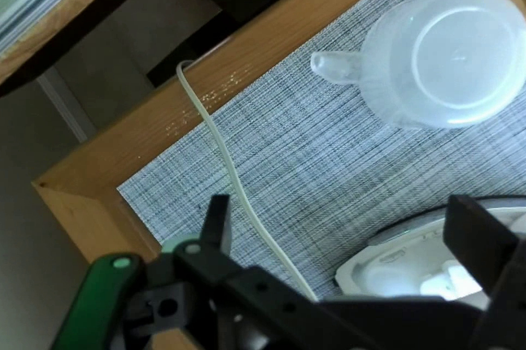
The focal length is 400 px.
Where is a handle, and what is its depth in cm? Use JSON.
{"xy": [336, 67], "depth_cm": 41.6}
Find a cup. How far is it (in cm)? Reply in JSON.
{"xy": [464, 57], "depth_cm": 30.3}
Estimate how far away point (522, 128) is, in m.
0.41
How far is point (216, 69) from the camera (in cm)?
43.3
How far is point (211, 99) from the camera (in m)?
0.44
